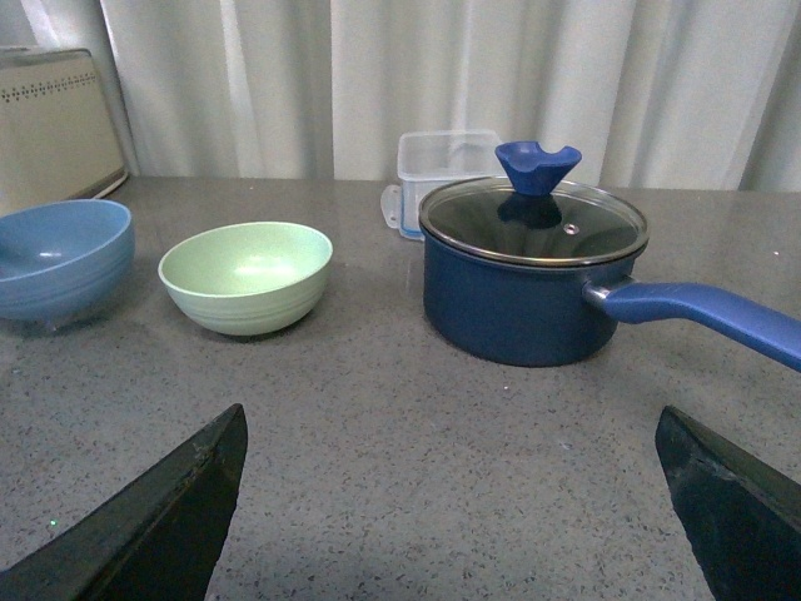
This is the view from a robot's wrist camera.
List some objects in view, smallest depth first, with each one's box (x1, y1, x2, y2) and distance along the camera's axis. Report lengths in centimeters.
1. blue pot with lid: [419, 141, 801, 371]; 31.3 cm
2. blue bowl: [0, 199, 135, 323]; 44.1 cm
3. light green bowl: [158, 222, 333, 336]; 45.6 cm
4. white curtain: [0, 0, 801, 190]; 65.6 cm
5. clear plastic container: [380, 130, 504, 239]; 72.9 cm

